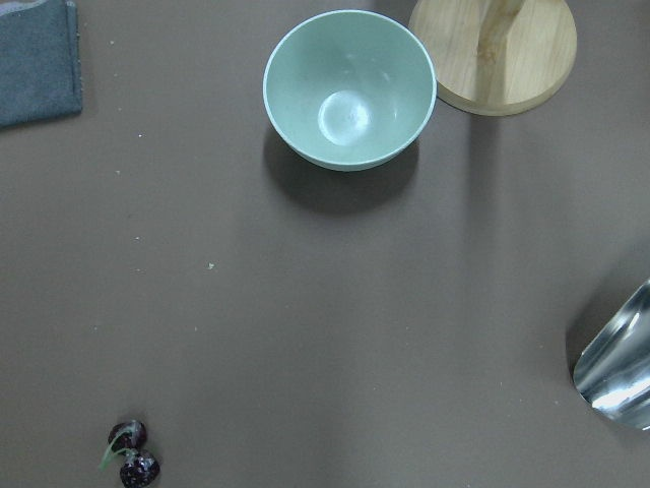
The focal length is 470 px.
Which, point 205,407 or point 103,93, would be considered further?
point 103,93

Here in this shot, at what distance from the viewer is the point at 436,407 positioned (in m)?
0.364

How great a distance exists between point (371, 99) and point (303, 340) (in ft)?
0.705

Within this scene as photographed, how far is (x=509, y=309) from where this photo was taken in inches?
14.86

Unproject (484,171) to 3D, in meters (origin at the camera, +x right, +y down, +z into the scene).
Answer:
(0.136, -0.061, 0.404)

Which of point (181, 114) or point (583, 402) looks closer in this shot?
point (583, 402)

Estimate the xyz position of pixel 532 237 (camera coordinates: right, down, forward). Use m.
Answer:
(0.171, -0.004, 0.390)

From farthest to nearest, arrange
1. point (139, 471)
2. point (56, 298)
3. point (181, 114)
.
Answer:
point (181, 114)
point (56, 298)
point (139, 471)

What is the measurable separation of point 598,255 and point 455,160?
140 mm

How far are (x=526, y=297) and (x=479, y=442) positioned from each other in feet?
0.391

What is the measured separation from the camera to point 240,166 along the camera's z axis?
1.353 feet

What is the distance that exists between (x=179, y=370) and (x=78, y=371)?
8.2 centimetres

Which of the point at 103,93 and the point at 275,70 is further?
the point at 103,93

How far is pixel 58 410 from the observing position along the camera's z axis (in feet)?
1.222

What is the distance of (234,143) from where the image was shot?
0.417 metres

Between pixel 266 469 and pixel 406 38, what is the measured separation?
1.162 ft

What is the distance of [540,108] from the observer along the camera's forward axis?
1.361ft

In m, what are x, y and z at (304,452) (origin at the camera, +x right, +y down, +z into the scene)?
(-0.017, 0.161, 0.359)

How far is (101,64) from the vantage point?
1.440 ft

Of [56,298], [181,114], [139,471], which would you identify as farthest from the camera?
[181,114]

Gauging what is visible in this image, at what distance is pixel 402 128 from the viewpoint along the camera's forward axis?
38.6 centimetres

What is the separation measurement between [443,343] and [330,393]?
3.85 inches

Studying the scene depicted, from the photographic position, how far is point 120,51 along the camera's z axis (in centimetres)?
44.1
